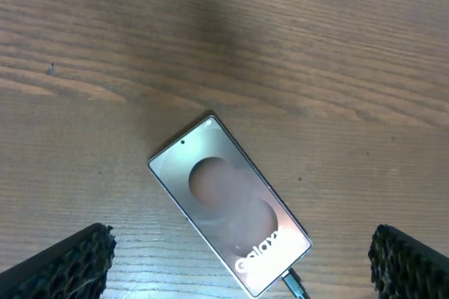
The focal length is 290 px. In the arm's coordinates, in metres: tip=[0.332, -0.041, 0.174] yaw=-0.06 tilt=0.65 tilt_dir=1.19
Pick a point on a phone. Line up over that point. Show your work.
Phone: pixel (211, 179)
Where the gripper would land: (199, 204)
Offset right in the image ≈ 0.011 m
Offset up in the image ≈ 0.024 m
Image right, in the arm's axes = (cos(yaw), sin(yaw)) = (cos(-0.06), sin(-0.06)) = (0.998, -0.060)
Image up, in the arm's axes = (-sin(yaw), cos(yaw)) = (0.060, 0.998)
Move = offset right · image right + offset up · image up = 0.011 · (0.998, -0.060) + 0.024 · (0.060, 0.998) = (0.012, 0.023) m
New position = tip + move = (0.332, -0.041) + (0.012, 0.023) = (0.344, -0.018) m
Distance to move = √(0.012² + 0.023²) = 0.026 m
Lined up already (within 0.02 m)? 0.026 ≥ 0.02, so no
